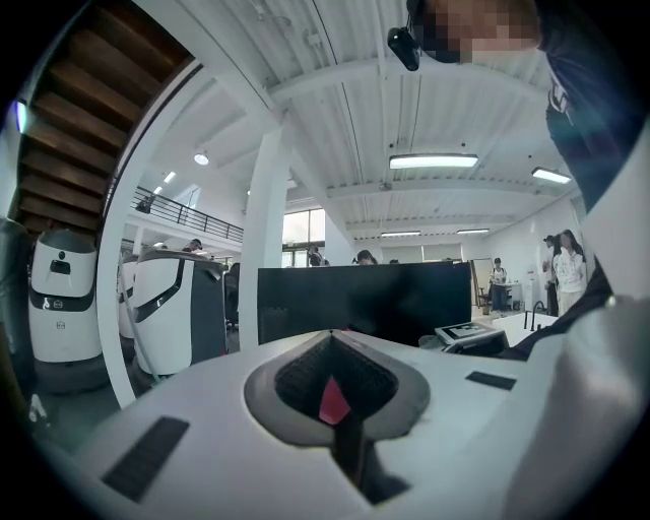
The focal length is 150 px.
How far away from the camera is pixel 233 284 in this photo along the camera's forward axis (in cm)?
193.8

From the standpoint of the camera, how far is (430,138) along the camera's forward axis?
1.438 metres

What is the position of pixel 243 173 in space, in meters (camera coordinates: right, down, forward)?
(-3.468, -3.385, 5.338)

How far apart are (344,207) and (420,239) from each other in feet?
11.686

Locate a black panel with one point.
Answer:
[361,300]

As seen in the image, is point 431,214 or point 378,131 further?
point 431,214

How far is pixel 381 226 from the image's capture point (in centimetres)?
417.5

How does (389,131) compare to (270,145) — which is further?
(389,131)

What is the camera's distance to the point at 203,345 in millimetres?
868

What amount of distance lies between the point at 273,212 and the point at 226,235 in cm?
699.2

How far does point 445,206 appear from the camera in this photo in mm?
3093

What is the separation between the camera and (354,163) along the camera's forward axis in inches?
81.42

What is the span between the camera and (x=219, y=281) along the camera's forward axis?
3.538 ft

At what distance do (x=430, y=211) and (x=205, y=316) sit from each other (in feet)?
15.133

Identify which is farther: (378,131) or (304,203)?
(304,203)

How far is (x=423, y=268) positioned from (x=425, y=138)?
2.220 m

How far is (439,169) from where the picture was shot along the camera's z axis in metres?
1.952

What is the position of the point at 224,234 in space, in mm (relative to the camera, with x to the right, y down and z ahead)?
(-4884, -1041, 6416)
